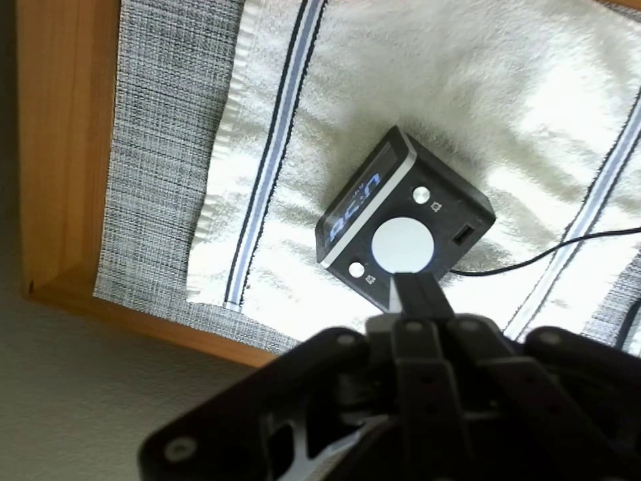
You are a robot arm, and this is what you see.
Input: Guess how far point (151, 107) is from the lens. Round it.
Output: From where the picture was taken, point (151, 107) is about 37 cm away.
Input: What's the depth of point (546, 151) in this frame? Round it.
Output: The distance between the lens and point (546, 151) is 34 cm.
Input: Depth estimate for point (462, 53), please. Round it.
Output: The depth of point (462, 53) is 32 cm.
